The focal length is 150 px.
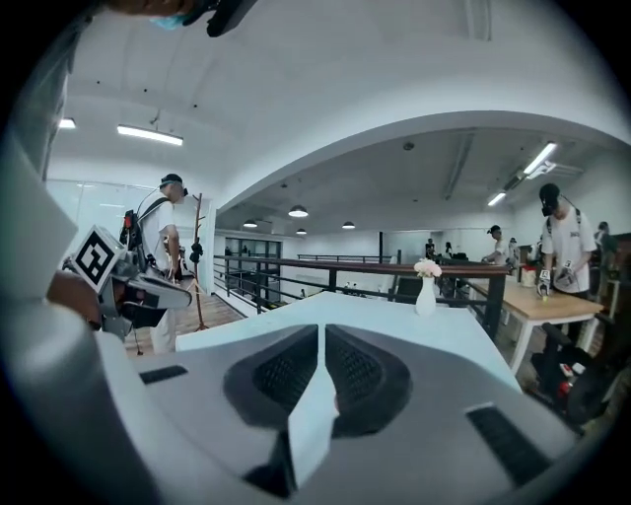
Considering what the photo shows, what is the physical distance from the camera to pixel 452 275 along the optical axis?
0.762 meters

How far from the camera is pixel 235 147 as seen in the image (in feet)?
9.216

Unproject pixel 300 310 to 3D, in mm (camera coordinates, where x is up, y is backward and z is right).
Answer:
(-321, -773, -111)

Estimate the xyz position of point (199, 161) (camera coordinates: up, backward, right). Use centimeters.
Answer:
(211.7, -263.1, -285.7)

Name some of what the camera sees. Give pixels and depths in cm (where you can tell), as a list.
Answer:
- wooden table (552, 302)
- coat stand (197, 251): 131.8 cm

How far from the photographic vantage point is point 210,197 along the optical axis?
10.103ft

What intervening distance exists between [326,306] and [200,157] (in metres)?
4.202

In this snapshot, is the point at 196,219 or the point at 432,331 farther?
the point at 196,219

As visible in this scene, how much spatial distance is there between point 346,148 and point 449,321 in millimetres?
1639

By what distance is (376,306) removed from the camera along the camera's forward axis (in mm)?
823

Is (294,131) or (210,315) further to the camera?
(210,315)

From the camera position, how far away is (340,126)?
124.9 cm

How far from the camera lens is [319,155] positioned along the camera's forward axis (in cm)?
148.4

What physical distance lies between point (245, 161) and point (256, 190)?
2.814 feet

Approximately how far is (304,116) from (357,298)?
2.243 meters

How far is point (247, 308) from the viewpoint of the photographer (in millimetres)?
2301

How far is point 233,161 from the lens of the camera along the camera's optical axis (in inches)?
116.78

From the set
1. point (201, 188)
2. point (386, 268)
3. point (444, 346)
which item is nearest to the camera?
point (444, 346)
